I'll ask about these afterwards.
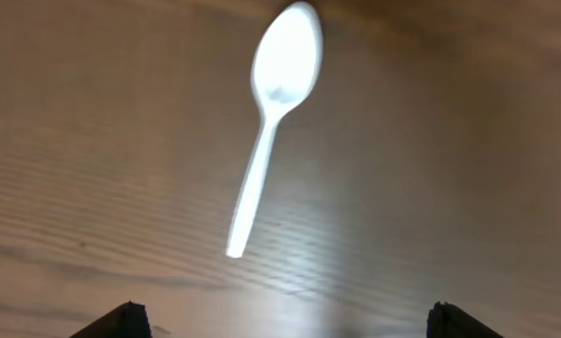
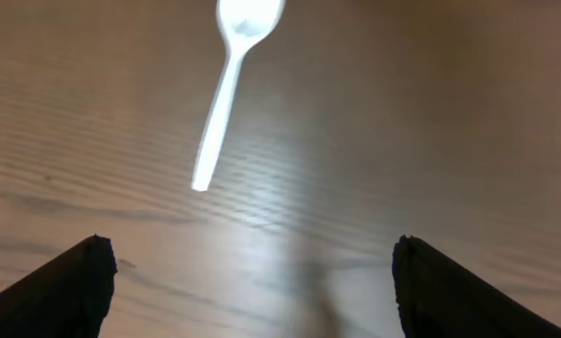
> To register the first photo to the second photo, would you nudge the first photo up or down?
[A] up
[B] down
[A]
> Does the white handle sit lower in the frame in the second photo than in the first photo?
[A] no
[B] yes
[A]
